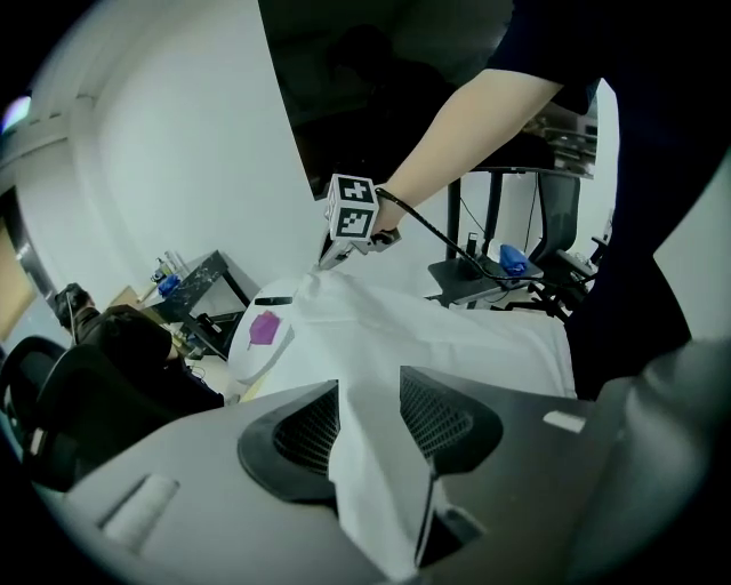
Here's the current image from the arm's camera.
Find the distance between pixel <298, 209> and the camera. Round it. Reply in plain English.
Roughly 83cm.
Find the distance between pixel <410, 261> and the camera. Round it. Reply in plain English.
Roughly 106cm.
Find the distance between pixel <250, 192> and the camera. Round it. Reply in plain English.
Roughly 74cm.
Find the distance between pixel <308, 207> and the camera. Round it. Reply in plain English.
Roughly 83cm.
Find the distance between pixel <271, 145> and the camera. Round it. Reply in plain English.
Roughly 61cm.
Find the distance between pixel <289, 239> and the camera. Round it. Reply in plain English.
Roughly 93cm.
